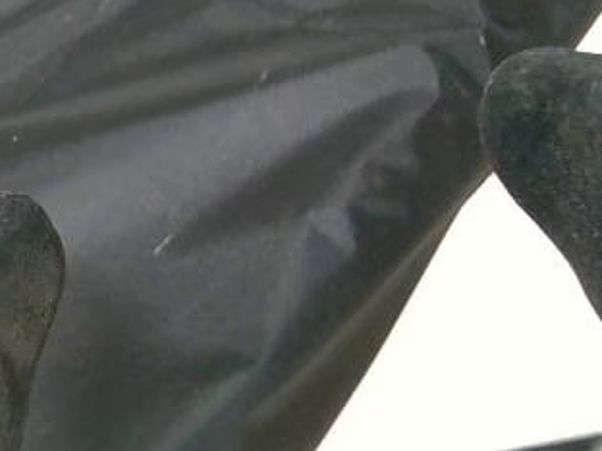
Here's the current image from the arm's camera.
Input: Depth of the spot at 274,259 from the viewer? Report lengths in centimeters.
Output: roughly 13.3 cm
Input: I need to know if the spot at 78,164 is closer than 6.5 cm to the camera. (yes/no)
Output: no
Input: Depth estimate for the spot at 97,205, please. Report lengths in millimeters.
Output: roughly 137 mm
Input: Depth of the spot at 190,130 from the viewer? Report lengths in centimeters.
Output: roughly 14.7 cm
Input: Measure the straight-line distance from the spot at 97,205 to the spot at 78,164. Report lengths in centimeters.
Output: roughly 1.2 cm
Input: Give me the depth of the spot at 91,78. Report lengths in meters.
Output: roughly 0.151 m
